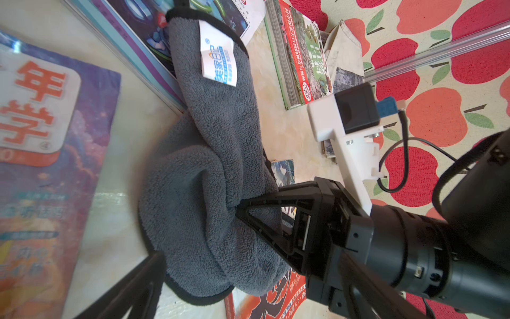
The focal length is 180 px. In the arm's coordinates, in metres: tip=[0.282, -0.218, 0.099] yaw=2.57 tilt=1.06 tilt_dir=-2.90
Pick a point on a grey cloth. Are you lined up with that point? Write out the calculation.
Grey cloth: pixel (209, 165)
Where the gripper would land, going straight down: (182, 239)
Gap right in the picture ≈ -0.001 m
Gap up in the picture ≈ 0.050 m
Picture right, in the arm's axes = (cos(yaw), sin(yaw)) = (cos(2.57), sin(2.57)) = (-0.841, 0.541)
Picture up, in the arm's axes = (-sin(yaw), cos(yaw)) = (-0.541, -0.841)
Move = gap right * picture right + gap up * picture up = -0.001 * (-0.841, 0.541) + 0.050 * (-0.541, -0.841) = (-0.026, -0.043) m
New position = tip + move = (0.282, -0.218) + (-0.026, -0.043) = (0.256, -0.261) m
Distance to move = sqrt((-0.026)^2 + (-0.043)^2) = 0.050 m
Lined up (within 0.02 m)? 0.050 >= 0.02, so no
